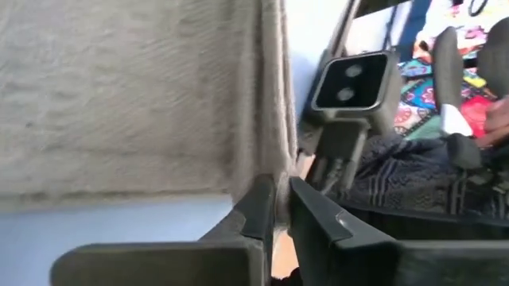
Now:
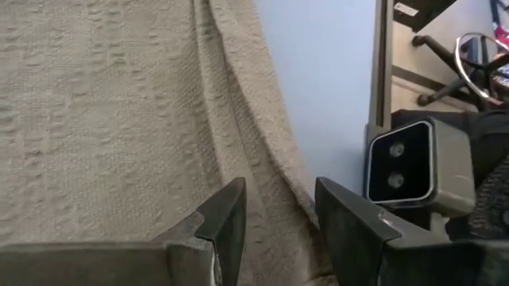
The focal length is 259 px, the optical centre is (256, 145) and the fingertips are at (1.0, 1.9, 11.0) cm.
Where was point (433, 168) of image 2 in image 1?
[383, 89]
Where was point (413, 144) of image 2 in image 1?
[370, 70]
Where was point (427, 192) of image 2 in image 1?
[372, 106]
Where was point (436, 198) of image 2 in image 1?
[379, 110]
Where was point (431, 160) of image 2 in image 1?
[383, 83]
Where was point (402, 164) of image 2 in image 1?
[354, 83]
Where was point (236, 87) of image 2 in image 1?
out of view
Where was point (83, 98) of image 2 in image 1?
out of view
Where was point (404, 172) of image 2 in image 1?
[354, 89]
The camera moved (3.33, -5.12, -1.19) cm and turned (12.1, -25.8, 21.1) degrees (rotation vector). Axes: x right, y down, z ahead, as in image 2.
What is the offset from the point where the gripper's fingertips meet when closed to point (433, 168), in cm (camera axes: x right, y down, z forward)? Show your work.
Match in image 1: (383, 89)
Lens distortion: small
Without the rotation = (383, 89) rotated by (-12.1, 25.8, -21.1) degrees = (533, 51)
Parallax in y = 51 - 168 = -117 px
Pixels from centre = 51 - 145 = -94 px
Depth = (focal length * move down - pixels from centre * move ahead) / parallax = (259 * (-5.12) - (-94) * (-1.19)) / (-117) = (-1326.08 - 111.86) / (-117) = -1437.94 / (-117) = 12.3 cm
Right of the camera = (x - centre x) * depth / focal length = (433 - 256) * 12.3 / 259 = 8.4 cm
Down from the camera = (y - centre y) * depth / focal length = (168 - 145) * 12.3 / 259 = 1.1 cm
From the fingertips = (right, down, depth) - fingertips = (8.4, 1.1, 12.3) - (1.0, 1.9, 11.0) = (7.4, -0.8, 1.3) cm
Between the fingers? no
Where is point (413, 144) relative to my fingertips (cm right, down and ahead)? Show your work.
Match in image 1: (370, 70)
Lens distortion: small
Without the rotation = (370, 70) rotated by (-12.1, 25.8, -21.1) degrees = (499, 41)
Parallax in y = 41 - 144 = -103 px
Pixels from centre = 41 - 145 = -104 px
Depth = (focal length * move down - pixels from centre * move ahead) / parallax = (259 * (-5.12) - (-104) * (-1.19)) / (-103) = (-1326.08 - 123.76) / (-103) = -1449.84 / (-103) = 14.1 cm
Right of the camera ≈ 8.7 cm
Down from the camera ≈ 0.0 cm
From the fingertips = (right, down, depth) - fingertips = (8.7, 0.0, 14.1) - (1.0, 1.9, 11.0) = (7.7, -1.9, 3.1) cm
Between the fingers? no
